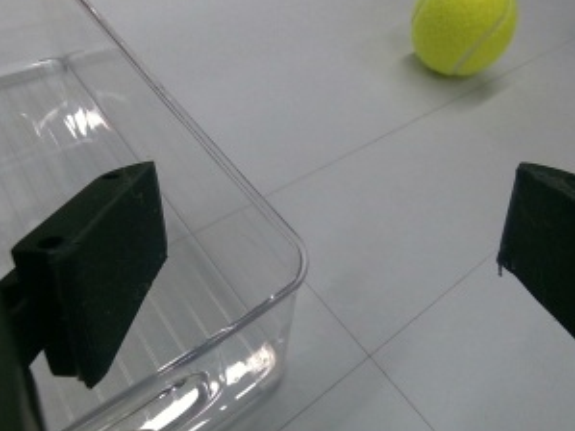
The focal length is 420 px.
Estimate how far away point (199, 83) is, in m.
0.265
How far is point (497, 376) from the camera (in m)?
0.162
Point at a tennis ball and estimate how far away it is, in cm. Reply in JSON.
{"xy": [464, 20], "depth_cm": 25.2}
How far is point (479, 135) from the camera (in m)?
0.258
